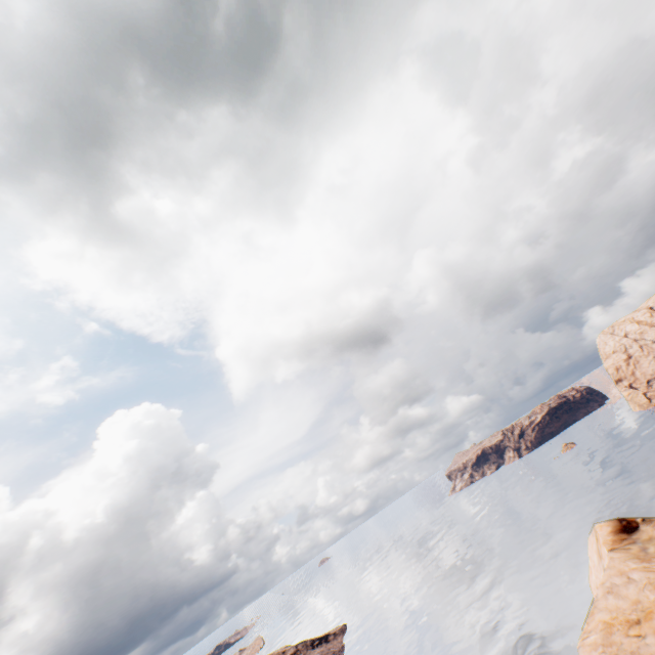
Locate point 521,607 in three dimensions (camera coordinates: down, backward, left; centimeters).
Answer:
(4687, -5484, -3248)

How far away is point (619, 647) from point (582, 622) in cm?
4953

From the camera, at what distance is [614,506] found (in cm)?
6606

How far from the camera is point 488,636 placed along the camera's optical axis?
53344mm

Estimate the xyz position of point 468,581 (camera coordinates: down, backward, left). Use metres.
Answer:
(59.16, -76.19, -32.74)

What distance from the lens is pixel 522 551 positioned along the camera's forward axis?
2881 inches

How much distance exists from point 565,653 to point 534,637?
6889 millimetres

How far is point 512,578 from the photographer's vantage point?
6512 cm

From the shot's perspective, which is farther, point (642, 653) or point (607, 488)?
point (607, 488)

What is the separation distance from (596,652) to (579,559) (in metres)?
63.7

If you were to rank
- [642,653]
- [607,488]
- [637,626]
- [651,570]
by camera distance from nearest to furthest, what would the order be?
[642,653] → [637,626] → [651,570] → [607,488]

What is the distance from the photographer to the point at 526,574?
6322 cm

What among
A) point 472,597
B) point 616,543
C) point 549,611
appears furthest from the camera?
point 472,597

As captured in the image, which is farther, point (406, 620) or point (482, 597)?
point (406, 620)

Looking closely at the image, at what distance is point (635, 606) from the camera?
11.8m

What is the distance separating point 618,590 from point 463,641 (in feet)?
207

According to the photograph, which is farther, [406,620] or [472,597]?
[406,620]

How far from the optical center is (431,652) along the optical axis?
59.3 m

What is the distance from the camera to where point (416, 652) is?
62531 millimetres

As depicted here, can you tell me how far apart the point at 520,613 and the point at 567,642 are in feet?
42.6

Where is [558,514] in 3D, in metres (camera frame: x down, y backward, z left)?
(45.13, -79.12, -55.76)

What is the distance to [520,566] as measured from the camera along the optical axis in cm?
6756

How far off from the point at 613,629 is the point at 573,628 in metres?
48.9
